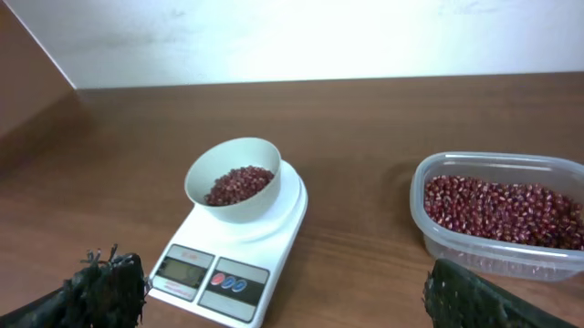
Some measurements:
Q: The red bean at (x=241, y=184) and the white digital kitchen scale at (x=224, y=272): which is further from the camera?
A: The red bean.
